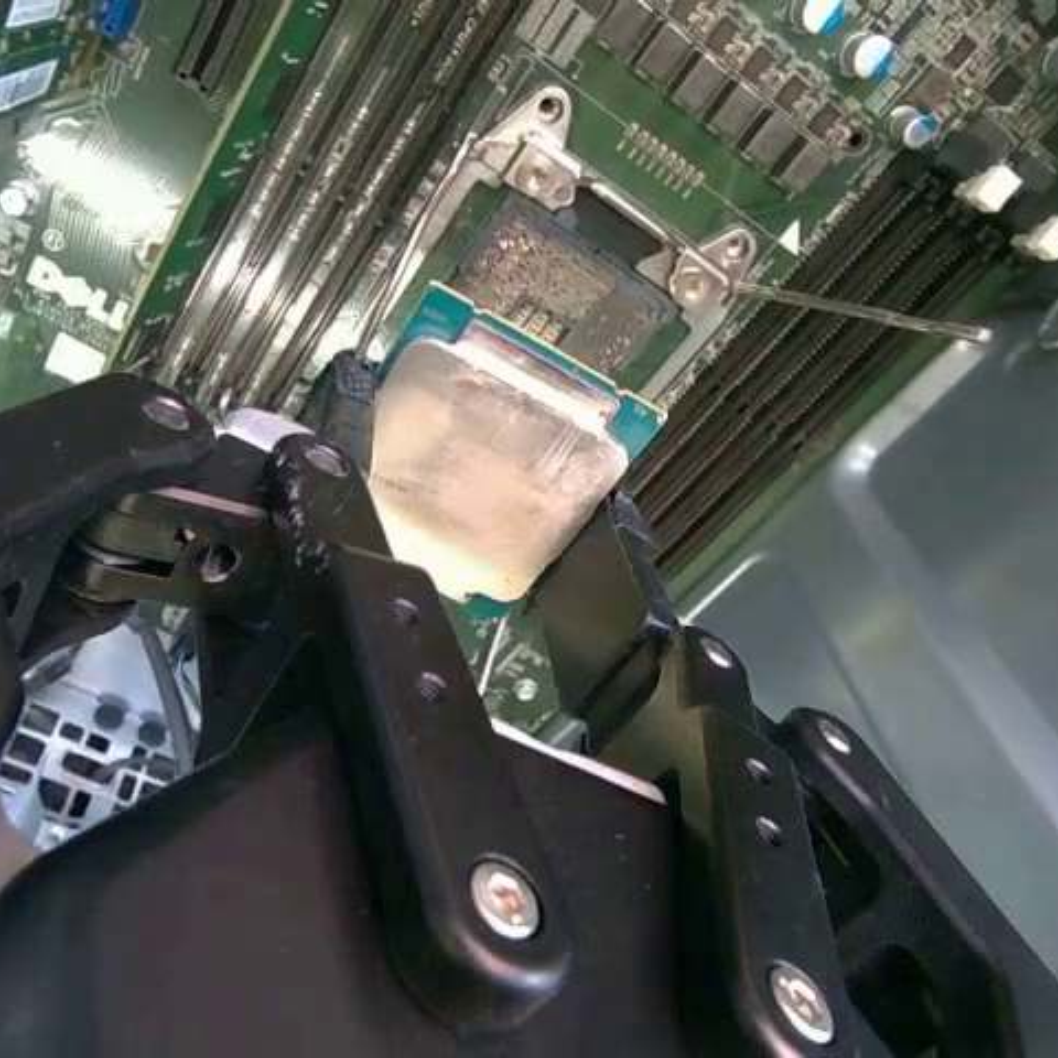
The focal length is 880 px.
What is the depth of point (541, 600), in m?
0.153
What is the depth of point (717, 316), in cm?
21.5
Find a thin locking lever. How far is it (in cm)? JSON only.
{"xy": [860, 311], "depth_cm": 21.2}
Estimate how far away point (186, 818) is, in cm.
6.3
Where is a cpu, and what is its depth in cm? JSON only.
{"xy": [497, 468], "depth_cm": 14.2}
